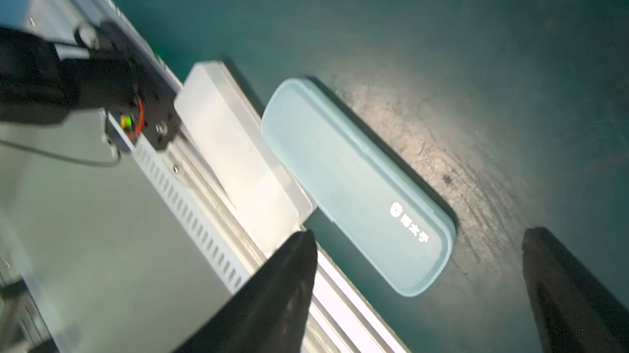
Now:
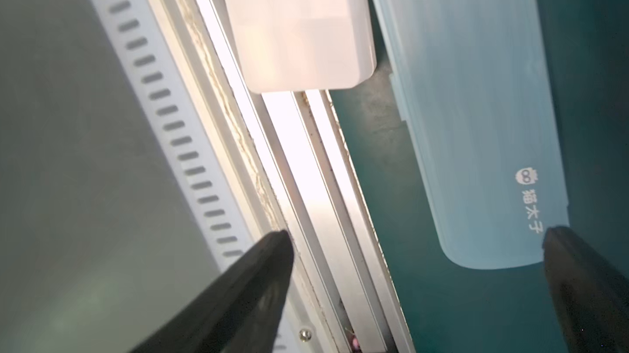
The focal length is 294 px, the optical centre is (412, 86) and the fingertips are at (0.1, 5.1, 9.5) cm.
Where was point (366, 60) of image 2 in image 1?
[301, 205]
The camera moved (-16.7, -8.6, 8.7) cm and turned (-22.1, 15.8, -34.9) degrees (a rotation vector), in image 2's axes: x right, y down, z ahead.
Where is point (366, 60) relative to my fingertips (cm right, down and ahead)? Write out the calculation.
In image 1: (301, 205)
Lens distortion: small
Without the rotation = (301, 205) rotated by (22.1, -15.8, 34.9) degrees = (182, -20)
Parallax in x = 182 - 366 = -184 px
Pixels from centre = 182 - 412 = -230 px
Depth = (focal length * move right - pixels from centre * move ahead) / parallax = (294 * (-16.7) - (-230) * 8.7) / (-184) = (-4909.8 - (-2001)) / (-184) = -2908.8 / (-184) = 15.8 cm
Right of the camera = (x - centre x) * depth / focal length = (366 - 412) * 15.8 / 294 = -2.5 cm
Down from the camera = (y - centre y) * depth / focal length = (60 - 86) * 15.8 / 294 = -1.4 cm
Offset = (right, down, depth) - fingertips = (-2.5, -1.4, 15.8) - (0.1, 5.1, 9.5) = (-2.6, -6.5, 6.3) cm
Between the fingers? no
